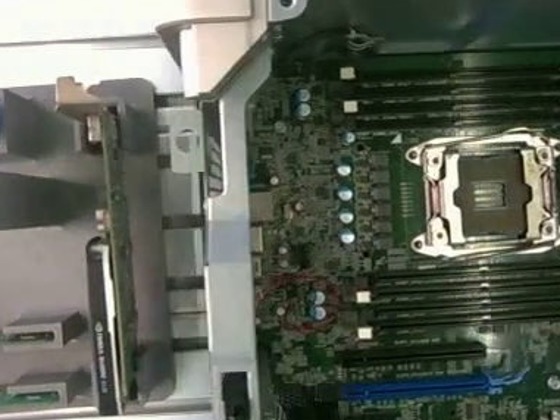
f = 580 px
Tell me if the spot at x=55, y=385 is nearer to the camera than 17 centimetres.
[a] Yes
[b] No
=> b
Find the distance between the spot at x=235, y=241 and the spot at x=268, y=69.
[a] 6.9 centimetres
[b] 4.0 centimetres
[c] 11.8 centimetres
=> a
In this picture, how far from the camera is the spot at x=203, y=178?
[a] 45.0 centimetres
[b] 22.7 centimetres
[c] 88.9 centimetres
[d] 11.5 centimetres
=> b
Camera-to-spot at x=476, y=332 range?
[a] 63.4 centimetres
[b] 190.7 centimetres
[c] 36.5 centimetres
[d] 109.9 centimetres
=> c
Give an estimate of the distance between the spot at x=55, y=385 and the spot at x=374, y=266.
[a] 9.4 centimetres
[b] 13.9 centimetres
[c] 20.7 centimetres
=> c
How far does the spot at x=91, y=317 lie from the point of view of this shot?
[a] 149.6 centimetres
[b] 29.7 centimetres
[c] 50.9 centimetres
[d] 87.3 centimetres
=> b
